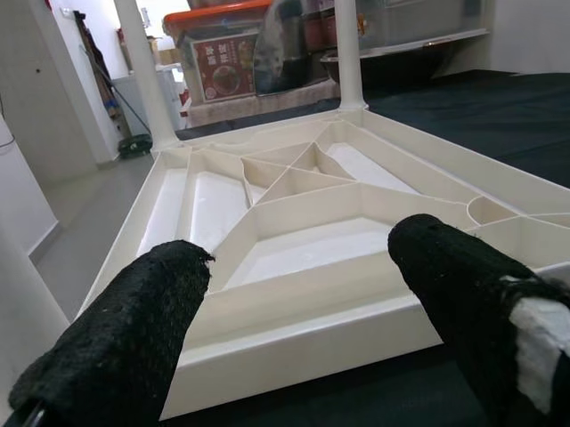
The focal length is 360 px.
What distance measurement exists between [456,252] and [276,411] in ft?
0.441

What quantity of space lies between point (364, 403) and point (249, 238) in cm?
15.6

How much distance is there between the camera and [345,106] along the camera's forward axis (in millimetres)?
635

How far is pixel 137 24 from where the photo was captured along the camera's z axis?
1.615 feet

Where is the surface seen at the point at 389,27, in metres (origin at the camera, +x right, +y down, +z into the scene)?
(0.238, -0.432, 0.841)

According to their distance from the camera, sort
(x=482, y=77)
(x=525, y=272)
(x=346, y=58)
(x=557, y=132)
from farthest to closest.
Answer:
(x=482, y=77), (x=346, y=58), (x=557, y=132), (x=525, y=272)

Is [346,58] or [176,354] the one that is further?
[346,58]

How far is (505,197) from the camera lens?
0.904 ft

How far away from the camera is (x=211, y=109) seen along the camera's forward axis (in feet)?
3.752

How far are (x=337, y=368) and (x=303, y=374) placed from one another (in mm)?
18

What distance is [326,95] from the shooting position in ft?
3.774

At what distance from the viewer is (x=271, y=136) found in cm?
54.5

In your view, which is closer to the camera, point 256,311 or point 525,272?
point 525,272

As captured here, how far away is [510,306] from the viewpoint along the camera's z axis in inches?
2.49

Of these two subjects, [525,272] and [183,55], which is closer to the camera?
[525,272]

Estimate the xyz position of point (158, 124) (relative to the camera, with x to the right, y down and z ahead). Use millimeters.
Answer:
(-195, -132, 545)

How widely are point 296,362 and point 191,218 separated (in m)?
0.219

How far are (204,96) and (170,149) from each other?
0.698m

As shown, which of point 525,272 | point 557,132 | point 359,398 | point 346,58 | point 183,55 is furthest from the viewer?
point 183,55

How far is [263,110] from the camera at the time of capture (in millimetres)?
1162

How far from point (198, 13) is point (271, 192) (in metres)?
0.961

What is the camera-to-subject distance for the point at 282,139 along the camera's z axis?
545 millimetres

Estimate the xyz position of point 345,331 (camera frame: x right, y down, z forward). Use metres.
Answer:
(0.027, 0.056, 0.171)
